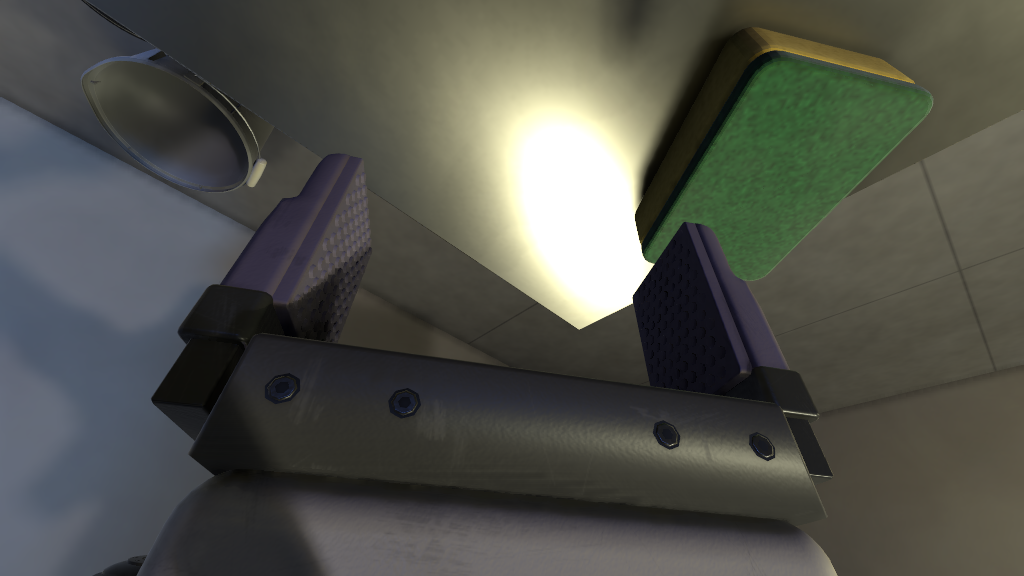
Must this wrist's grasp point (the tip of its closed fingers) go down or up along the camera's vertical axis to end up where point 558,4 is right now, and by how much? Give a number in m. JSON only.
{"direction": "up", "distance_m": 0.086}

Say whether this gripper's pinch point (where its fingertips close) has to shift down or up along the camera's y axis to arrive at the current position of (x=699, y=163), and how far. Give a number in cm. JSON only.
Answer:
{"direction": "up", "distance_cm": 3.1}

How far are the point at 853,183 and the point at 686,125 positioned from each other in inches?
2.63

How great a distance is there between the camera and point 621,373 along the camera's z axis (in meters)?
1.905

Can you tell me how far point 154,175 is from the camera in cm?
119.4

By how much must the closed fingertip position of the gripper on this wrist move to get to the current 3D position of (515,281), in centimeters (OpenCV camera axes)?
(0.0, 1.2, 12.8)

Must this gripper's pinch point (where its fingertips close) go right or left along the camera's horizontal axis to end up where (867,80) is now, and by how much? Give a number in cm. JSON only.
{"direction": "right", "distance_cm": 11.2}

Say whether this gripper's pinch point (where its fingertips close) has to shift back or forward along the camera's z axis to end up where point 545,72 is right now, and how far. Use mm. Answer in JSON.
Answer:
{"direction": "forward", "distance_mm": 31}

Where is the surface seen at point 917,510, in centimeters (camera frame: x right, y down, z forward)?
(169.9, 93.2, 167.6)

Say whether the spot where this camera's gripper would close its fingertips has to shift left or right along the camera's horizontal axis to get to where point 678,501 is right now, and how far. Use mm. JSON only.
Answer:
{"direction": "right", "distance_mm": 23}

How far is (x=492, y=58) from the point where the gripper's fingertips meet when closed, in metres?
0.081

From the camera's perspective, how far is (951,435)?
170.9 centimetres

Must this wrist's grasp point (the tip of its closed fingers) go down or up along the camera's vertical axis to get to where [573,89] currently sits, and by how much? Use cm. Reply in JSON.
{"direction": "up", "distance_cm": 6.6}

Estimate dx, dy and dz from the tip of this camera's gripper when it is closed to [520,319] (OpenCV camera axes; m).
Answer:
(0.033, 0.145, 1.498)

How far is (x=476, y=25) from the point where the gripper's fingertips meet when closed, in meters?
0.086

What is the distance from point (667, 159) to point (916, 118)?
8.1cm

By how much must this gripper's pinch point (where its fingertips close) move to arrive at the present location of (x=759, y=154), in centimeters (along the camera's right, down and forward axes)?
(9.0, -3.3, 1.9)

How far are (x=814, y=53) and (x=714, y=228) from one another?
0.068 meters

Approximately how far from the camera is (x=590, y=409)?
67 mm

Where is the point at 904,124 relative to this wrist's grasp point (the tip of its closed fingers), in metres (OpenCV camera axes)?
(0.133, -0.040, 0.007)
